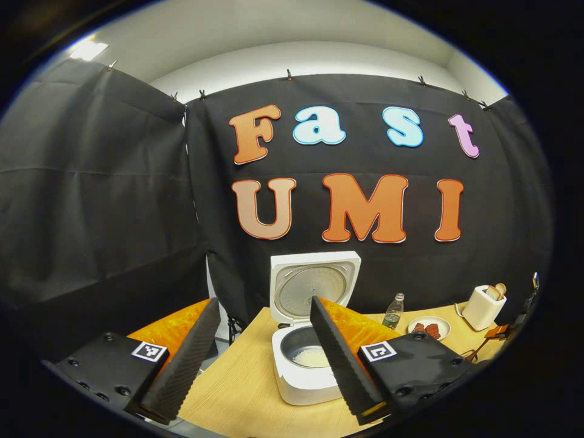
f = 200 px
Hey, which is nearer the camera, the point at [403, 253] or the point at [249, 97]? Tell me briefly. The closer one is the point at [403, 253].
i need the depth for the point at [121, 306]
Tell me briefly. It's 414 millimeters away.
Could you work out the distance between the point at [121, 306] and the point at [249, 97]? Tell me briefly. It's about 1256 millimeters.
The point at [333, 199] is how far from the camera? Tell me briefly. I'd estimate 794 millimeters.
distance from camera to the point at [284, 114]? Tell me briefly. Around 818 millimeters.
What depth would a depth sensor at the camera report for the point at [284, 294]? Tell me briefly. I'd say 457 millimeters.
